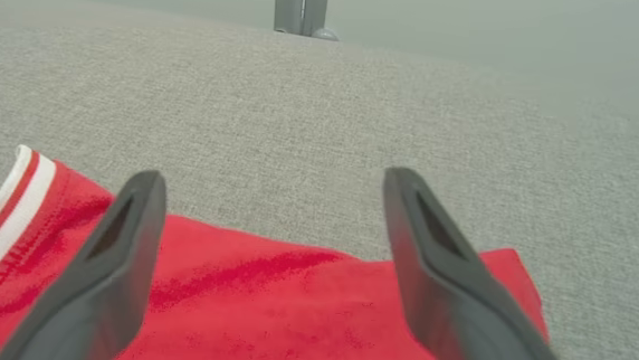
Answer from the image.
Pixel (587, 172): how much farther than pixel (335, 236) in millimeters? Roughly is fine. 69
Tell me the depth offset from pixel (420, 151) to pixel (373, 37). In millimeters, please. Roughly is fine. 433
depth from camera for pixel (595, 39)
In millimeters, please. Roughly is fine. 688
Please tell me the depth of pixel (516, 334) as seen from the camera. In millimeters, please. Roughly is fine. 74
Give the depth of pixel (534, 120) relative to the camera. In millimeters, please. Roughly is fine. 367
